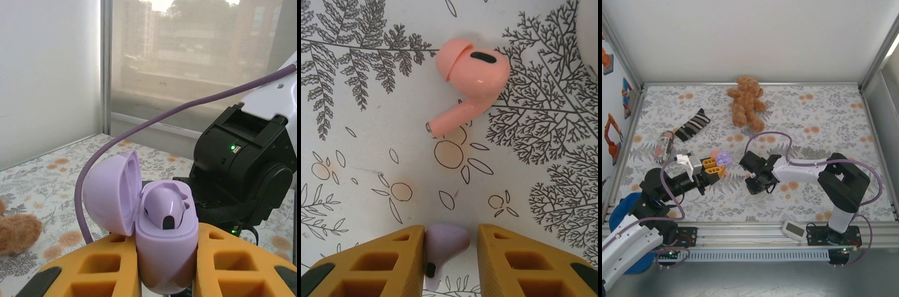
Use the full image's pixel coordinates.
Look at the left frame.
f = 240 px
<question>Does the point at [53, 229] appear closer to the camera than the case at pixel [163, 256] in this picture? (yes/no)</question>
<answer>No.</answer>
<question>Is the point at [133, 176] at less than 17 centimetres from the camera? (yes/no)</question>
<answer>Yes.</answer>
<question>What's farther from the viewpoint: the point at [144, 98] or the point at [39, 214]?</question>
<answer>The point at [144, 98].</answer>
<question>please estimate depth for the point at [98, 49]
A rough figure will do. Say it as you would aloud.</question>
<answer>Ninety-two centimetres.</answer>
